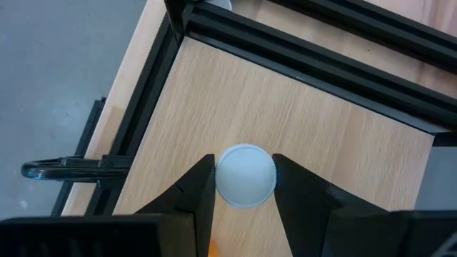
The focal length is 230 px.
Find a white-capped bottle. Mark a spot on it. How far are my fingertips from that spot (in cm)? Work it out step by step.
Where the fingertips would meet: pixel (250, 167), depth ≈ 10.9 cm
White-capped bottle: pixel (245, 175), depth ≈ 9.3 cm
Ahead = object depth - fingertip depth = 9.3 - 10.9 = -1.6 cm
Right of the fingertips ≈ -0.4 cm
Down from the fingertips ≈ 0.1 cm
Total distance = √(ahead² + right² + down²) = √((-1.6)² + (-0.4)² + 0.1²) = 1.7 cm
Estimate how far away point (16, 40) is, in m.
1.02
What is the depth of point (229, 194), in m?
0.09
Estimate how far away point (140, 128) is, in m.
0.18
